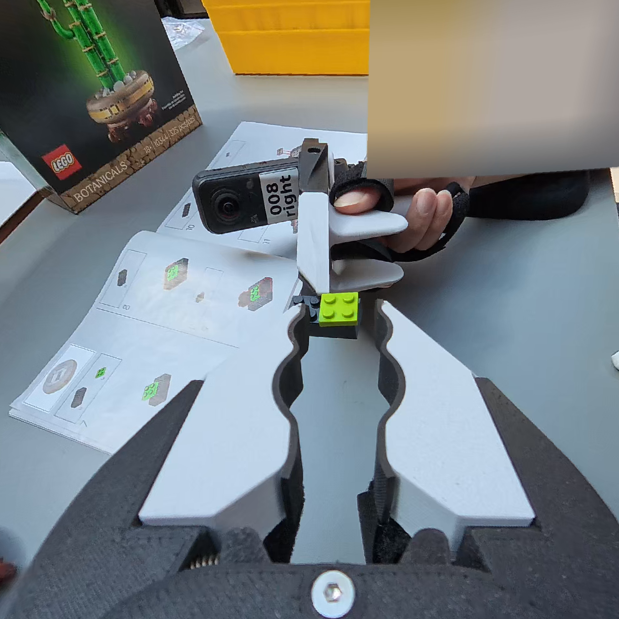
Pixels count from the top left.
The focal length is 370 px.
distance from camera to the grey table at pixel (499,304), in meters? About 0.267 meters.
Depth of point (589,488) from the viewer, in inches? About 2.4 inches.
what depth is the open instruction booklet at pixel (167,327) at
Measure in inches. About 12.2 inches.
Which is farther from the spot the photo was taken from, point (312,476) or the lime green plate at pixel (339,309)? Point (312,476).
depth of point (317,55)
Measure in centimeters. About 50.4 centimeters.
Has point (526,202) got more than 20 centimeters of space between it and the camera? Yes.
